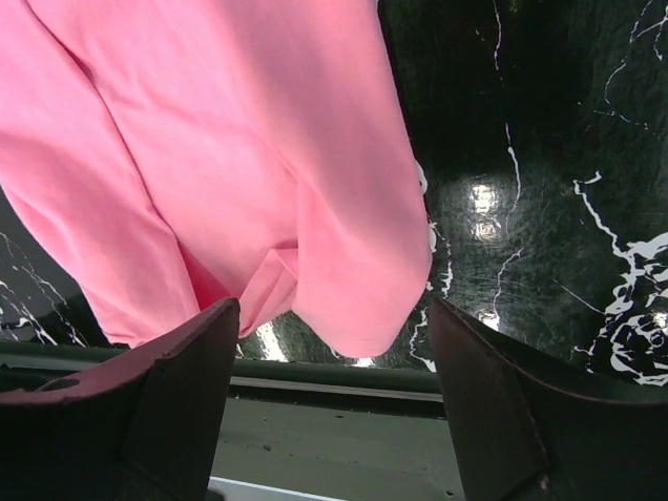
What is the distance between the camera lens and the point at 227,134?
20.4 cm

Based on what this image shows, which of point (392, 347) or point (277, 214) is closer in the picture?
point (277, 214)

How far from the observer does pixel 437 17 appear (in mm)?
160

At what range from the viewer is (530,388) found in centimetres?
7.3

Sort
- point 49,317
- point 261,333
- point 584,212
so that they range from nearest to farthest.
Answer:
point 584,212, point 261,333, point 49,317

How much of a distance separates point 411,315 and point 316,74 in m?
0.139

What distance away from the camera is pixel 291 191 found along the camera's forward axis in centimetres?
20.9

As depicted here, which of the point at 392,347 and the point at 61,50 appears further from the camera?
the point at 392,347

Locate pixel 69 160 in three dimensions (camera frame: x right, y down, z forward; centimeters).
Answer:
(-14.7, -5.0, 22.8)

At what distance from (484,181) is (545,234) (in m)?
0.039

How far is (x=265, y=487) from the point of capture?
0.385 m

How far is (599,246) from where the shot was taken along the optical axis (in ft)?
0.613

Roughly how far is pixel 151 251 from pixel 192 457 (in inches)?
6.65

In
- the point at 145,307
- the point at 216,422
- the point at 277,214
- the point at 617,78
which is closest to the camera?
the point at 216,422

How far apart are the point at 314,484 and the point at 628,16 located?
1.241 ft

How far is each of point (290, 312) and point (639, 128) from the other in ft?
0.657

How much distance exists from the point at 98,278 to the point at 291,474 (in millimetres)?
239

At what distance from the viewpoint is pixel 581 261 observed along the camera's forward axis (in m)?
0.193

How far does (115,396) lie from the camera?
0.226 ft

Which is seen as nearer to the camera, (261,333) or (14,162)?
(14,162)

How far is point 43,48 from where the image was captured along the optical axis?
0.199 metres

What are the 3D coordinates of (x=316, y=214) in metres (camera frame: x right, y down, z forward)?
(-0.008, -0.017, 0.198)

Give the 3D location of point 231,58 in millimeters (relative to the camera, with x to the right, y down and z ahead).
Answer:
(-41, -77, 165)
